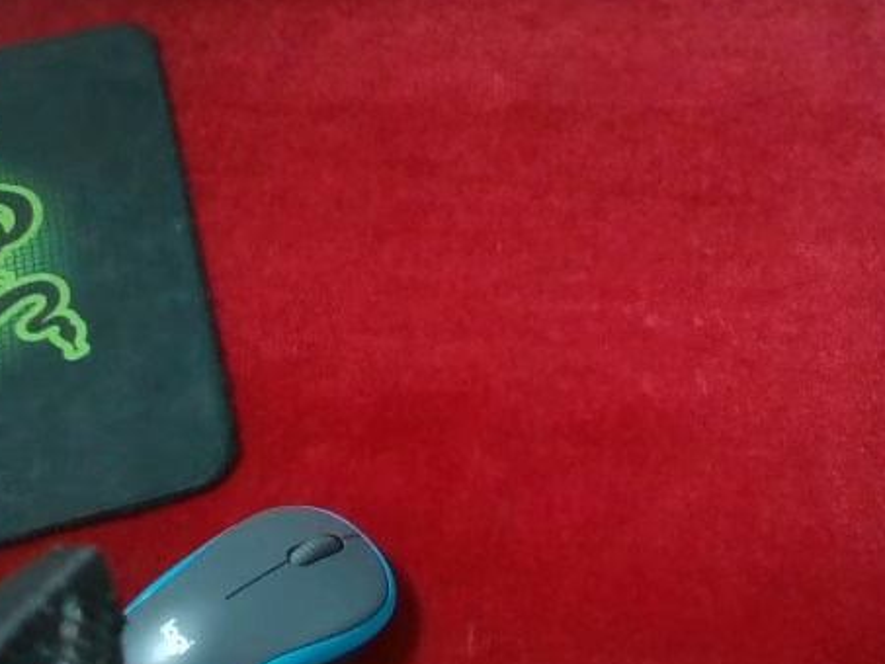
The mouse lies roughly 253 mm from the fingertips.
